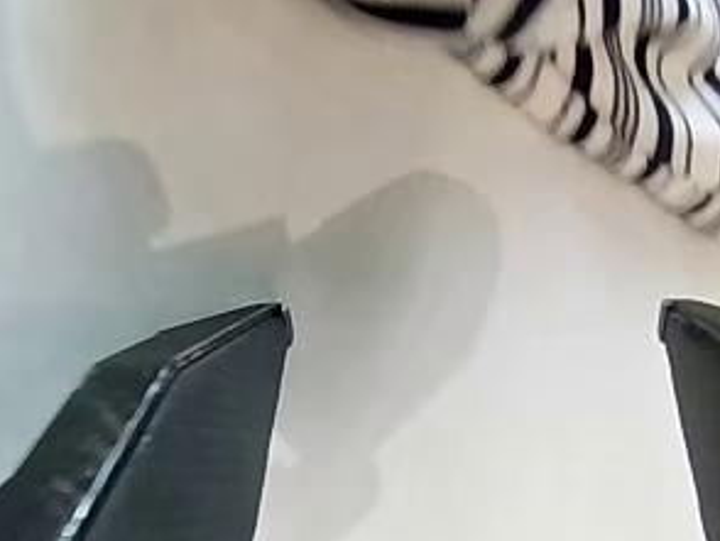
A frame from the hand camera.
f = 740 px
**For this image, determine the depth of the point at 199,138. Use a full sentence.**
The point at 199,138 appears at a camera distance of 105 mm.

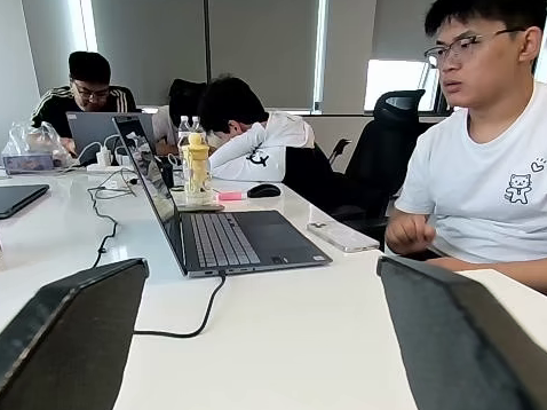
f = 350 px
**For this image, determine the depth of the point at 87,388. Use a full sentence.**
The point at 87,388 appears at a camera distance of 65 mm.

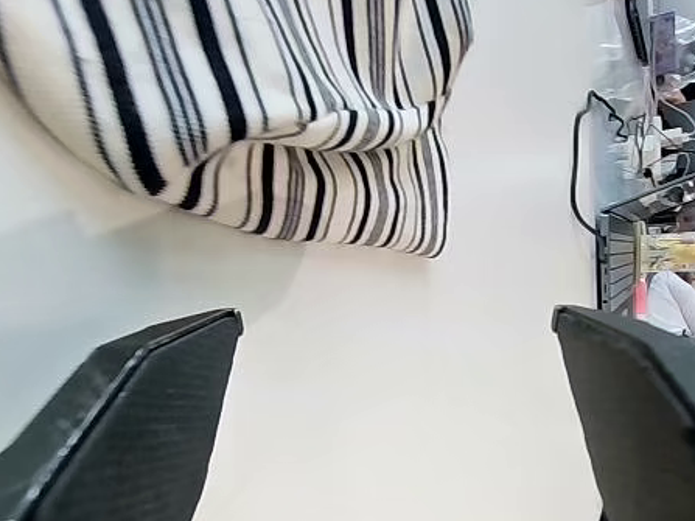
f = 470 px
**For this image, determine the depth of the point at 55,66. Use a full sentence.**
The point at 55,66 appears at a camera distance of 93 mm.

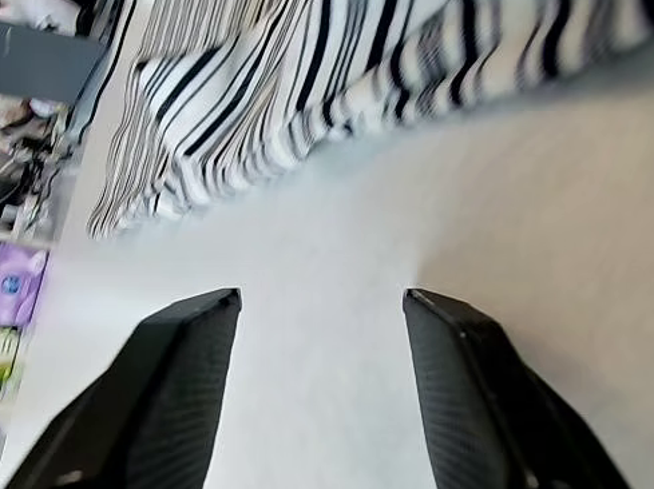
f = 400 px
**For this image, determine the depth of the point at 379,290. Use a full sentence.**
The point at 379,290 appears at a camera distance of 120 mm.

